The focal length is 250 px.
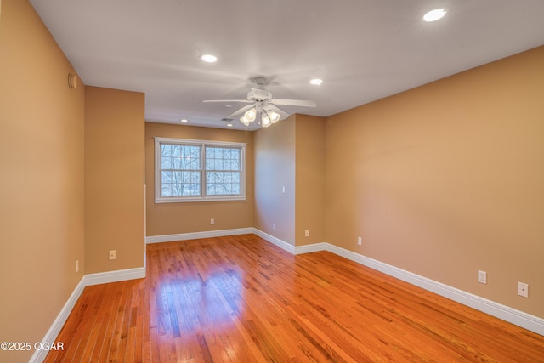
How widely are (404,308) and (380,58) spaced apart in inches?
103

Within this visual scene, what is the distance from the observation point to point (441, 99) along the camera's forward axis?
2.98 m

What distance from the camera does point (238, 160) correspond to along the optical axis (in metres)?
6.30

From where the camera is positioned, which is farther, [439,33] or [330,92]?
[330,92]

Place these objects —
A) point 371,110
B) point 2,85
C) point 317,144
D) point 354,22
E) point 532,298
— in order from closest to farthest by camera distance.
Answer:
point 2,85, point 354,22, point 532,298, point 371,110, point 317,144

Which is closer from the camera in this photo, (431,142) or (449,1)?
(449,1)

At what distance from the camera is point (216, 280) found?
3.45 metres

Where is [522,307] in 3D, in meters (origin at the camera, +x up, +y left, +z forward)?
(-1.19, -2.36, 2.36)

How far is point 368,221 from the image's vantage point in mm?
3984

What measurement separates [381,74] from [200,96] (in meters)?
2.43

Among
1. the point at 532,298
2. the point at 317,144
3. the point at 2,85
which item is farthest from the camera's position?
the point at 317,144

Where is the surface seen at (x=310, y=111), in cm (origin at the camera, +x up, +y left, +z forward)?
(125, -69, 447)

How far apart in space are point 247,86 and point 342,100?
1.54 m

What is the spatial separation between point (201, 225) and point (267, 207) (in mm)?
1601

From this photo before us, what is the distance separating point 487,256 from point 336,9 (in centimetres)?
280

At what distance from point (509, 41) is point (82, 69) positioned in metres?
4.18

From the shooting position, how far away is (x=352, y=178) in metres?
4.29

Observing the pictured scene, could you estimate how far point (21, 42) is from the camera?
1651mm

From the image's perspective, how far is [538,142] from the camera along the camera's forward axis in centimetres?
227

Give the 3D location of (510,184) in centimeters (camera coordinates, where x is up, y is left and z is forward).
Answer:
(-2, -233, 244)

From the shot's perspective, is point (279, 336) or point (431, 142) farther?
point (431, 142)

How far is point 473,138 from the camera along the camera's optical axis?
8.91 ft

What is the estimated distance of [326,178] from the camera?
4855 mm
